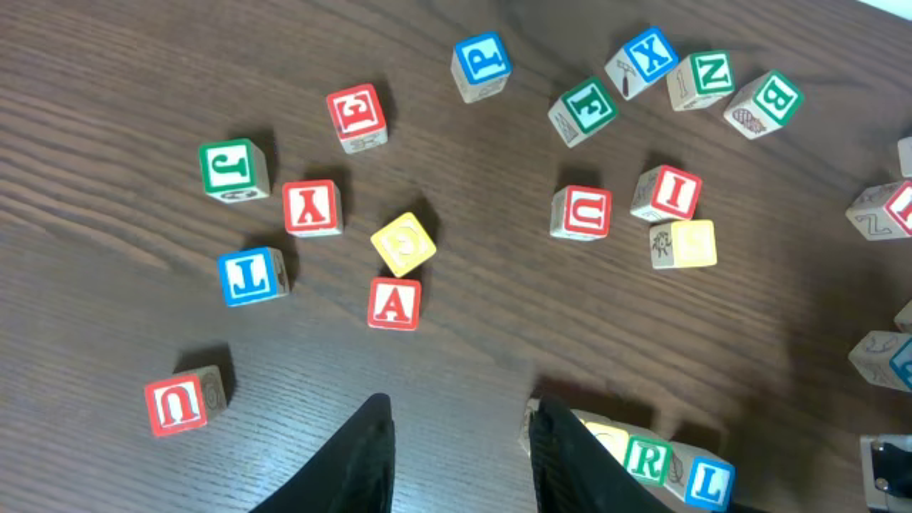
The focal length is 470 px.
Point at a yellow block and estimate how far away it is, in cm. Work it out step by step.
Position in the image: (403, 244)
Endpoints: (390, 224), (418, 265)
Apparent size = √((418 - 390)² + (265 - 224)²) = 50 px
Actual size ≈ 3.1 cm
Distance = focal length · actual size / apparent size = 470 · 3.1 / 50 = 29.1 cm
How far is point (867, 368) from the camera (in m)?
0.334
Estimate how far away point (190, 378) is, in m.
0.266
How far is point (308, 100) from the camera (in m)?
0.313
